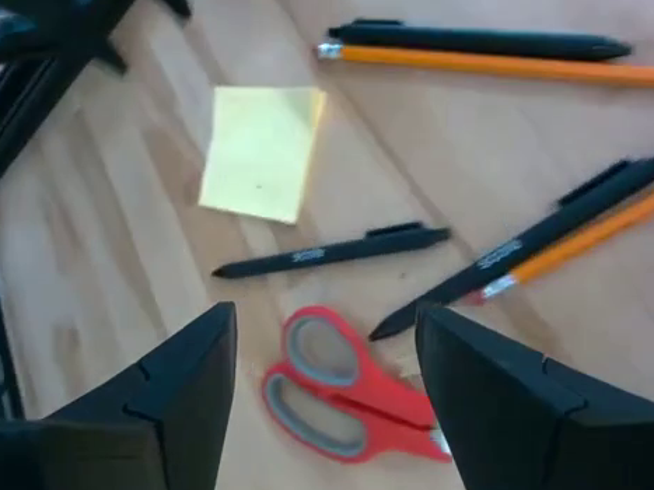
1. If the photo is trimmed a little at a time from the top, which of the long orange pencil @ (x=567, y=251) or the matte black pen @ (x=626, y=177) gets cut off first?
the matte black pen
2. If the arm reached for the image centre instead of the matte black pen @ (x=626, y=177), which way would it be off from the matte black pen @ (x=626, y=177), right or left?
left
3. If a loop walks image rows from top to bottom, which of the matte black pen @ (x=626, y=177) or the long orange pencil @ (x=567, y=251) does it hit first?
the matte black pen
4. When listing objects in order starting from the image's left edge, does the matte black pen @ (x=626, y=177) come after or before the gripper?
after
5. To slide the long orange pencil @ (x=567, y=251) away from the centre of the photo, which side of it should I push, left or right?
left
